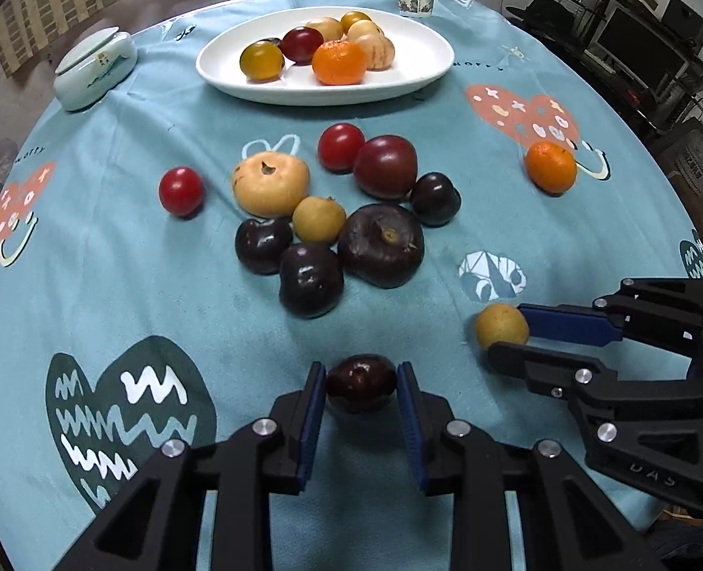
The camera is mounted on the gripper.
### Depth estimate for the big wrinkled dark fruit at (381,245), please. Report lengths in millimetres.
About 149 millimetres.

### does the large red plum at (386,166) sit further than 130 millimetres away from the lens
Yes.

### What's the camera depth reading for the red tomato at (341,147)? Report lengths in millimetres.
About 175 millimetres.

### Which has the larger depth value, the dark plum at (361,383) or the blue tablecloth at (111,255)?
The blue tablecloth.

